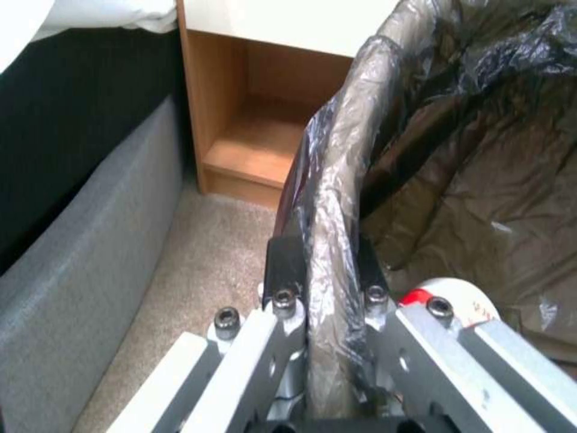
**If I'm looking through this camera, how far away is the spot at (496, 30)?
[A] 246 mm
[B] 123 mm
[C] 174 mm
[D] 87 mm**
[C]

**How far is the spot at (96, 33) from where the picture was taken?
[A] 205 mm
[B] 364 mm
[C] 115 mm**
[B]

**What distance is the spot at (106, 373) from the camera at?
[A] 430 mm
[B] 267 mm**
[A]

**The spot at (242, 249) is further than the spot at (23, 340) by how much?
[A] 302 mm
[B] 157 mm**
[A]

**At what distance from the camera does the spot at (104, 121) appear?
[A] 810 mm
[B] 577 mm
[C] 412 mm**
[C]

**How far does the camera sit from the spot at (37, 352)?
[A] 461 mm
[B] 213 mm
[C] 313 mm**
[C]

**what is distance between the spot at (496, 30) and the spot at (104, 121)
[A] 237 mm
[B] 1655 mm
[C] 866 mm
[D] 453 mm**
[D]

